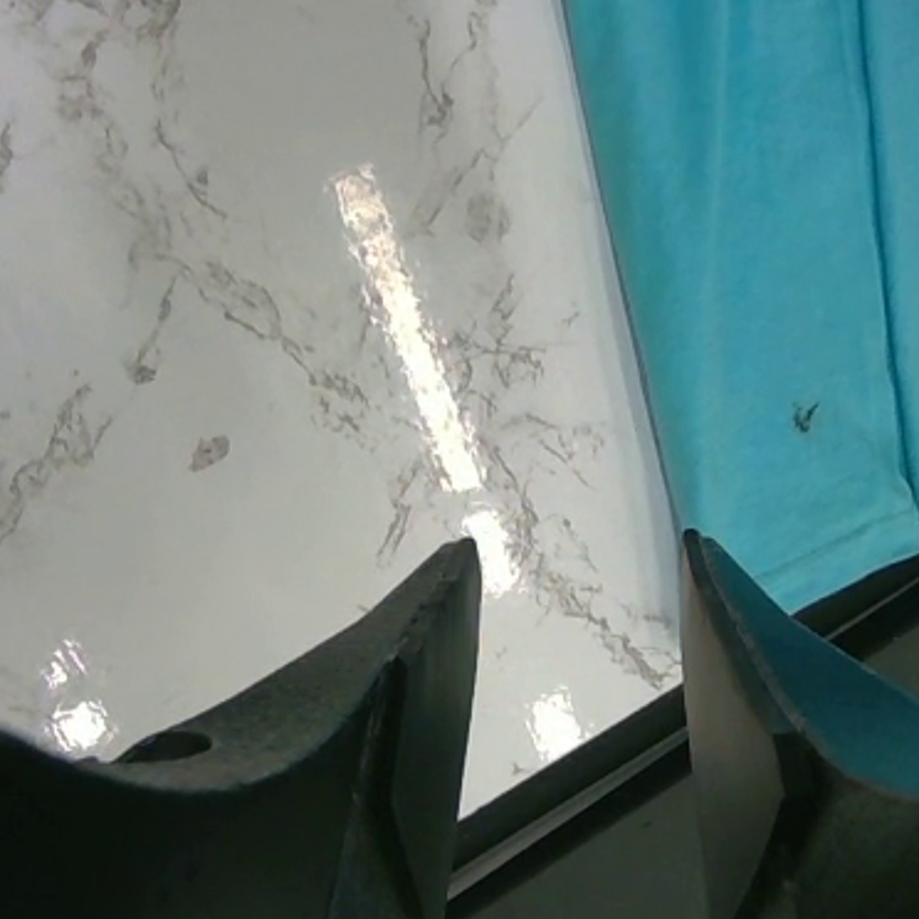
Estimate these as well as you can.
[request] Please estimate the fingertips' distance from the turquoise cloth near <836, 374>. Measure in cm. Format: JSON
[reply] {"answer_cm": 19.9}
